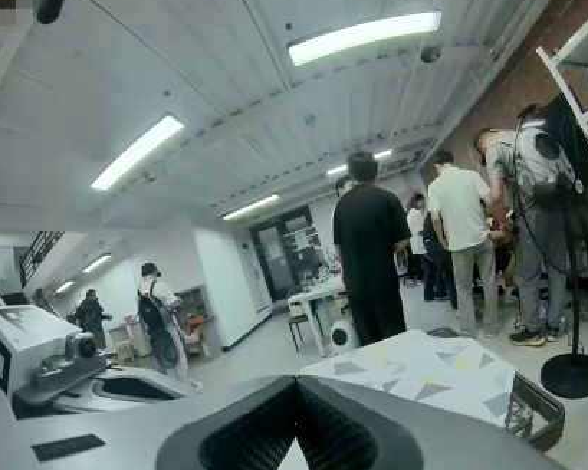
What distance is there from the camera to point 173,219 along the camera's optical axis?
392.4cm

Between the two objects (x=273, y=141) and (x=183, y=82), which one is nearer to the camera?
(x=183, y=82)

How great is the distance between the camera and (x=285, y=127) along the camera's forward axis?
9.305 feet

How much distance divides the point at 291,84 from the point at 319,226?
10.566ft

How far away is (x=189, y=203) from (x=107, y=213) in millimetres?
1482

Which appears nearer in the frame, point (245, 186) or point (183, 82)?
point (183, 82)

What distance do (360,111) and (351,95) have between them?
41.8 cm

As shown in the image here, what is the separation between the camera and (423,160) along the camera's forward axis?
14.456 ft

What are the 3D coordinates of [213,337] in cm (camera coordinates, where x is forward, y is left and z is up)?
(354.7, 147.5, -181.1)

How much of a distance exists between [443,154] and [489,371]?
5.819 feet

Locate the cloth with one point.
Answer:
[424, 367]

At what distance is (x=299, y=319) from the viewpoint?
2676 millimetres

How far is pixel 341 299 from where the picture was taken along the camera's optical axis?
160.32 inches

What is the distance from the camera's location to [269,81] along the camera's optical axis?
1.975 meters

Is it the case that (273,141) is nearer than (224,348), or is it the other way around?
(273,141)

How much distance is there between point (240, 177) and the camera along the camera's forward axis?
382.4 centimetres

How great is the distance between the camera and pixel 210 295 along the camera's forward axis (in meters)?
3.643

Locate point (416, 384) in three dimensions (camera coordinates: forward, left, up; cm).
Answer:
(46.5, -33.8, -39.9)
